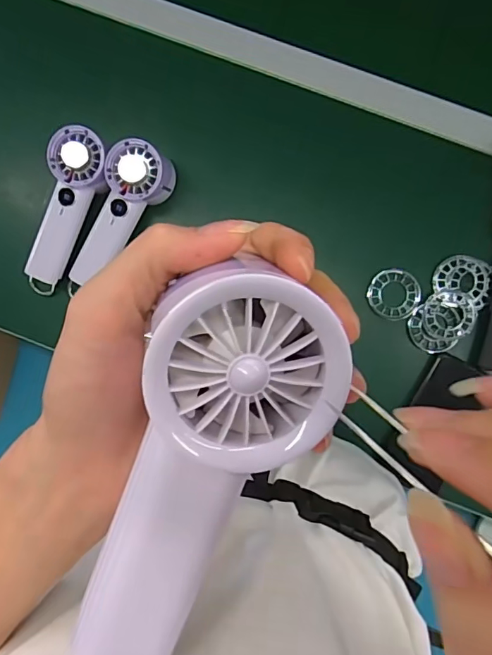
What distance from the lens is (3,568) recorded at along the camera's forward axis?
207 millimetres

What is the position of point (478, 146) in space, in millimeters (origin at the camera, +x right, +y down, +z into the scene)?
(266, -207, 564)

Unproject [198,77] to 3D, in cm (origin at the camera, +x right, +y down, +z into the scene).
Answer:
(-5.7, -30.1, 59.5)

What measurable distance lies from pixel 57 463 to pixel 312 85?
1.794 feet

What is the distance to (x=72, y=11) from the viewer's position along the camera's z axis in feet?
2.03

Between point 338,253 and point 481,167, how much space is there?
0.18 m

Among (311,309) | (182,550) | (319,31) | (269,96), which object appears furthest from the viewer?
(319,31)

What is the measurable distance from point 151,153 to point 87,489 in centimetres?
41.8

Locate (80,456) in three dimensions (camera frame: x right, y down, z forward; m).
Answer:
(-0.062, 0.048, 0.184)

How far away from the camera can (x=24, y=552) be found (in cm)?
20.4

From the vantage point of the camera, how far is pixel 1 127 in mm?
620

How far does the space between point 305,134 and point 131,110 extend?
0.21m

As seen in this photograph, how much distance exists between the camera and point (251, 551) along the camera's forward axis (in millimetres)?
287

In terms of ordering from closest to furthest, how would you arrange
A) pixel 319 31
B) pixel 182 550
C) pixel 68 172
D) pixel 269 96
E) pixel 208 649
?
pixel 182 550 → pixel 208 649 → pixel 68 172 → pixel 269 96 → pixel 319 31

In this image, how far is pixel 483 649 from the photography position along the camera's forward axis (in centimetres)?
10.4

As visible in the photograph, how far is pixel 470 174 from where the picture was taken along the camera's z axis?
0.57 m

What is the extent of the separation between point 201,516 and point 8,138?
0.61 meters

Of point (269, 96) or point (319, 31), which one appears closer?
point (269, 96)

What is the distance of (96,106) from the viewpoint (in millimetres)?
607

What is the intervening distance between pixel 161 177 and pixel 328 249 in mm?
217

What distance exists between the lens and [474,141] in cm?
56.5

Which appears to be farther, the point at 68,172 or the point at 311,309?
the point at 68,172
